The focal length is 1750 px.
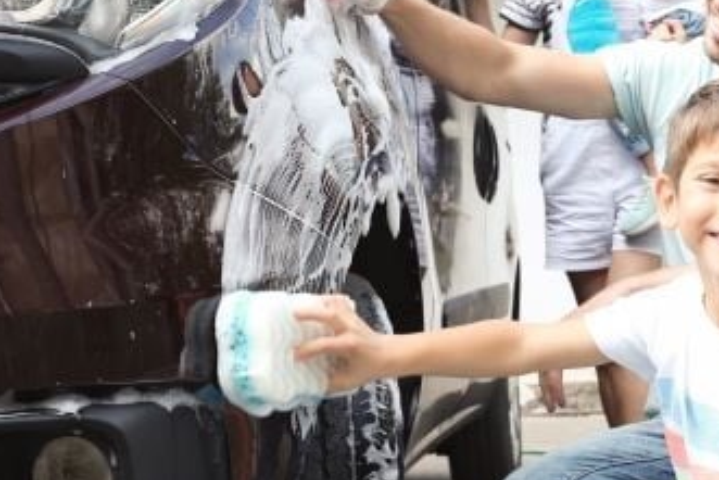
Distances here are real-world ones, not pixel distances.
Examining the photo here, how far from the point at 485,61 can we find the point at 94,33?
1.07 metres

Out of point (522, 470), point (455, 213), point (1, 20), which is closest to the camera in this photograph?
point (1, 20)

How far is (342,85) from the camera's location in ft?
7.84

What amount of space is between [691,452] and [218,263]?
0.71 metres

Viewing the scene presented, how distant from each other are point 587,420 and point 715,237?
6.51 m

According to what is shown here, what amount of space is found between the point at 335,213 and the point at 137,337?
1.44ft

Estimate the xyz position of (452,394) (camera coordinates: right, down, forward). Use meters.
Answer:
(0.19, 0.31, 3.50)

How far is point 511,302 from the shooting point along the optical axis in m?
4.40

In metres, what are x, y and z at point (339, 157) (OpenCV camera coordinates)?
(-0.02, -0.11, 2.33)

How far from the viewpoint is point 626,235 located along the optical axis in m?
4.05

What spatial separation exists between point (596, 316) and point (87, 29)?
0.80 meters

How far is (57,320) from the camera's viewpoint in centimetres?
191

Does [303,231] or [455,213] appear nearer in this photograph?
[303,231]

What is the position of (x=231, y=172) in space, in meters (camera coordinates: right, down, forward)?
(-0.15, -0.08, 2.06)

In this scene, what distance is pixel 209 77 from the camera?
203 cm

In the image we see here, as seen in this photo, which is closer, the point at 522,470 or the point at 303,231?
the point at 303,231

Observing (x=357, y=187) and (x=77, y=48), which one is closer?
(x=77, y=48)

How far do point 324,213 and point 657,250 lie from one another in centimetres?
194

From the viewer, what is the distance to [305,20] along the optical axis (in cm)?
231

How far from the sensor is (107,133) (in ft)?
6.34

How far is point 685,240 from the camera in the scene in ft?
7.55

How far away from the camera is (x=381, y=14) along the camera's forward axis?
275 cm

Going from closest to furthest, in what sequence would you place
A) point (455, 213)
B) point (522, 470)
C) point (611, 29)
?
1. point (522, 470)
2. point (455, 213)
3. point (611, 29)
